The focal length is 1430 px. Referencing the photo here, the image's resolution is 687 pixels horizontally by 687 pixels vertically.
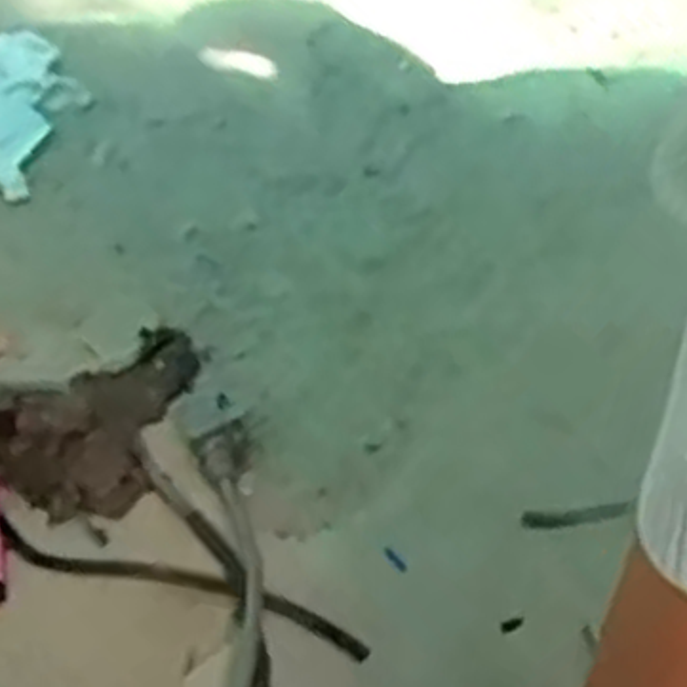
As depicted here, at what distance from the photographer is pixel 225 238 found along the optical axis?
2.565 ft

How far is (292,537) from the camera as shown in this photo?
0.62 m

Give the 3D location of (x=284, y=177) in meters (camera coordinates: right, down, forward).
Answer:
(-0.032, -0.091, 0.812)

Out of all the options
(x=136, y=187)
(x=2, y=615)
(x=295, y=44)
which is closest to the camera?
(x=2, y=615)

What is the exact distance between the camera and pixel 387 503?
24.67 inches

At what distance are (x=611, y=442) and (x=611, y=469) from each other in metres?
0.01

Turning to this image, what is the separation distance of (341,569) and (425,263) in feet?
0.66

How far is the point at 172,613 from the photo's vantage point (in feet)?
1.94

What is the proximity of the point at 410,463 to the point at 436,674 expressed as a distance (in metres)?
0.11

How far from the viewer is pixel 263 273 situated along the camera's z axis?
75.0cm

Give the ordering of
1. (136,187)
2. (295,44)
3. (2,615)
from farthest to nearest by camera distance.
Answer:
(295,44), (136,187), (2,615)

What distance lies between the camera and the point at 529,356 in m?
0.68

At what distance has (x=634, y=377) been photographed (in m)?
0.67

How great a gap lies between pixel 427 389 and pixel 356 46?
0.996 feet

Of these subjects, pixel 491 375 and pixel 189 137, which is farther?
pixel 189 137

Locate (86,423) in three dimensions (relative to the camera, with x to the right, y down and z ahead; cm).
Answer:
(-11.4, 3.6, 64.4)

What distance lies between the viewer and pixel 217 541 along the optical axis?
0.60 m

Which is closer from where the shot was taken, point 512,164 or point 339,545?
point 339,545

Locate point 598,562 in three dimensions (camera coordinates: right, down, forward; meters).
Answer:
(0.108, 0.093, 0.599)

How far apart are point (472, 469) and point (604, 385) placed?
0.261 feet

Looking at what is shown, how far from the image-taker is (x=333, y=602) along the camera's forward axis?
1.946 ft

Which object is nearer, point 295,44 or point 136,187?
point 136,187

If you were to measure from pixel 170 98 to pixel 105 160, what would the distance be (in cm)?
5.6
